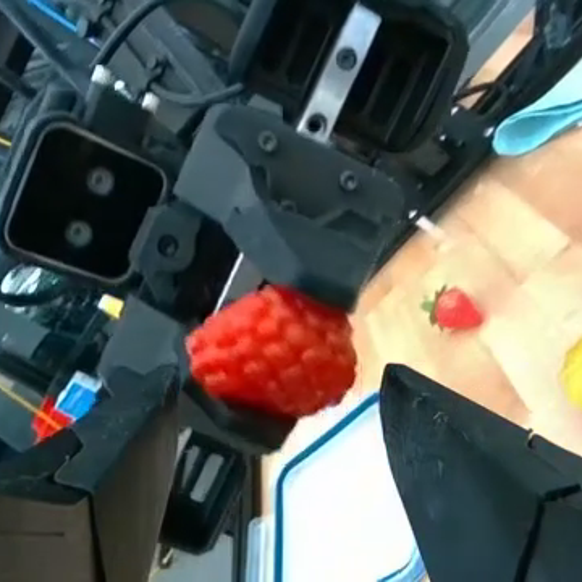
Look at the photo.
Input: how much distance between gripper fingers and the berry seen at (272, 354)
Output: about 0.029 meters
Input: how much distance between gripper fingers and the lid seen at (345, 539)
Output: about 0.350 meters
